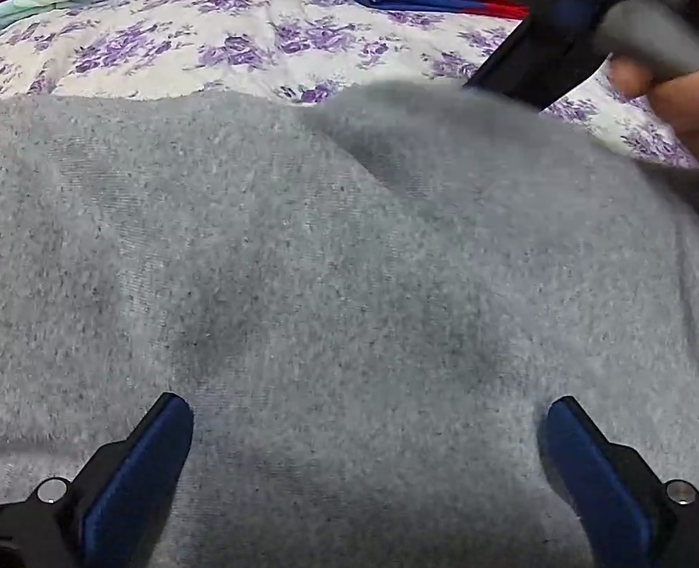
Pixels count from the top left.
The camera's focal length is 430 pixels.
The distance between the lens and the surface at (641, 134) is 0.25 m.
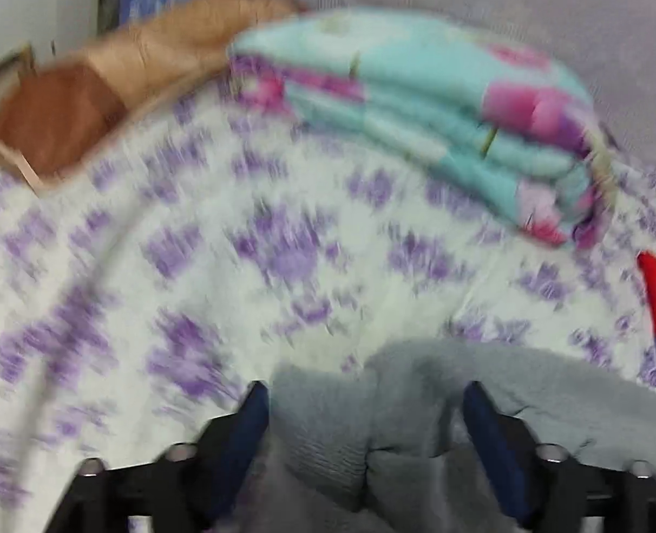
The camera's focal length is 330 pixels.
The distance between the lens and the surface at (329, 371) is 0.16 m.
